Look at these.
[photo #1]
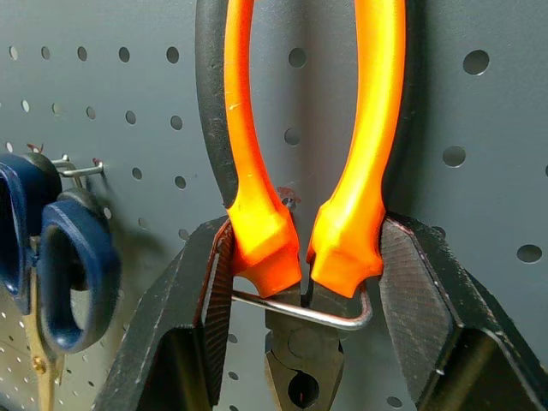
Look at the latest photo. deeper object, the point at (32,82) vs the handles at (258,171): The point at (32,82).
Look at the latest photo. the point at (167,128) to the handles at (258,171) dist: 74mm.
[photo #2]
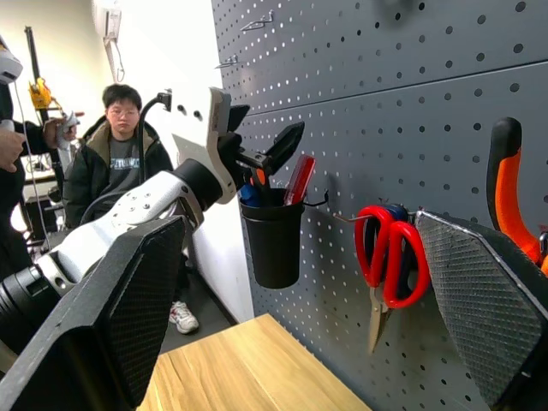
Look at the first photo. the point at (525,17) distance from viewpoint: 82mm.
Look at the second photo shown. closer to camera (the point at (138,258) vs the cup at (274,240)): The point at (138,258).
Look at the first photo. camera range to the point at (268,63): 113mm.
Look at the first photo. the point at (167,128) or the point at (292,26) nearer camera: The point at (292,26).
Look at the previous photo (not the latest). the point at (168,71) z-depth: 129mm.
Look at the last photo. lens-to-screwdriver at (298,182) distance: 418mm.
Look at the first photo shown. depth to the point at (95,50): 141mm.
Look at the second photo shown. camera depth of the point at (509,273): 66mm.
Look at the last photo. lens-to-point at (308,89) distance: 425mm.
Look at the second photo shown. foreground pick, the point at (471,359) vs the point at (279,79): The point at (471,359).
